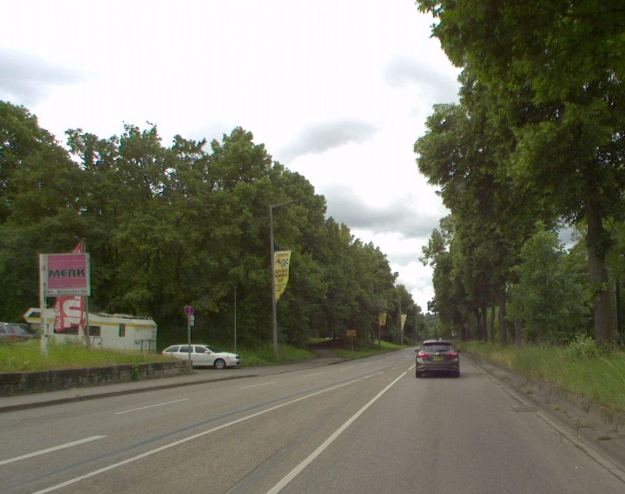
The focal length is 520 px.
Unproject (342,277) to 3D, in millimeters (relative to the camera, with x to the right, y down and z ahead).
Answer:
(3216, 3032, 52712)

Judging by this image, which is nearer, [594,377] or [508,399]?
[594,377]

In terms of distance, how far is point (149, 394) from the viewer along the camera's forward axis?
696 inches

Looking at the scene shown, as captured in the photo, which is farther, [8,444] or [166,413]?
[166,413]

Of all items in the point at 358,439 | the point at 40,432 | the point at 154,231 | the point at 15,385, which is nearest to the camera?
the point at 358,439

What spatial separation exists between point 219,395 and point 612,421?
1155cm

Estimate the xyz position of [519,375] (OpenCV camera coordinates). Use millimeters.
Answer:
(6678, 4026, 15625)

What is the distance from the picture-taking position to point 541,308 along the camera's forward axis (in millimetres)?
20959

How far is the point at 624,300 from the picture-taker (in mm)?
47523

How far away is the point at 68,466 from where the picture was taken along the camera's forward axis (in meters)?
7.21

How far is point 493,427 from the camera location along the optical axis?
8.21 metres

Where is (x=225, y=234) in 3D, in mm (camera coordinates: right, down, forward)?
(-5370, -618, 37774)

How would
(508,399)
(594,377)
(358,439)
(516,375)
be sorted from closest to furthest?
(358,439) → (594,377) → (508,399) → (516,375)

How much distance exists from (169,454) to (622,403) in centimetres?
636

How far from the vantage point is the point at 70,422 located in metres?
11.4

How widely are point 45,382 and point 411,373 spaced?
13.3m

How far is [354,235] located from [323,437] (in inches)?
2540

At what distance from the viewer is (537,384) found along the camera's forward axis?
1231cm

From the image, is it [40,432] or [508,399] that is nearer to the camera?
[40,432]

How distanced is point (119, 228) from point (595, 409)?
34.3 metres

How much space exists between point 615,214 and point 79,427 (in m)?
13.3

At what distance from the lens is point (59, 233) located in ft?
120

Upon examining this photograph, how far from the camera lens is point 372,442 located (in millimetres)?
7552
